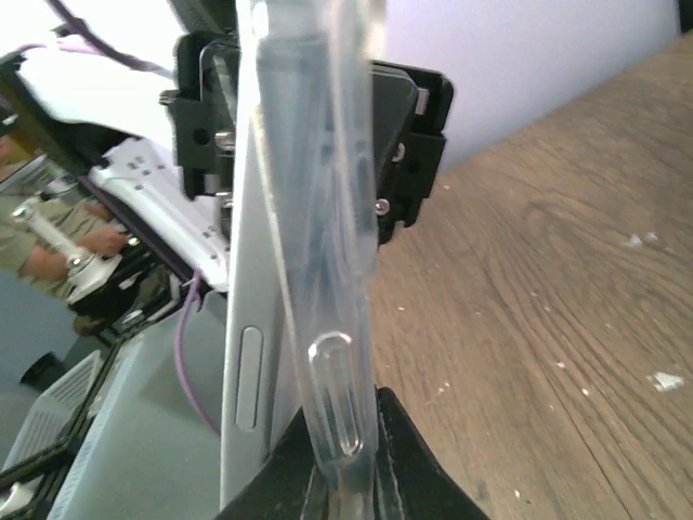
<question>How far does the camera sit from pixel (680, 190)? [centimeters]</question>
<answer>Close to 45.1 cm.</answer>
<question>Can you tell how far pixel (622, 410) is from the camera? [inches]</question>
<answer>Depth: 13.0 in.</answer>
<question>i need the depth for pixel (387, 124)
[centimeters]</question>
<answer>12.3 cm.</answer>
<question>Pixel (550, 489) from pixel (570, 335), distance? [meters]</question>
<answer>About 0.143 m apart.</answer>
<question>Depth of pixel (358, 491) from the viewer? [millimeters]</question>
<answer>The camera is 73 mm from pixel (358, 491).</answer>
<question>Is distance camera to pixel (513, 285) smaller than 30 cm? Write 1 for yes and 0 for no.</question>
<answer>0</answer>
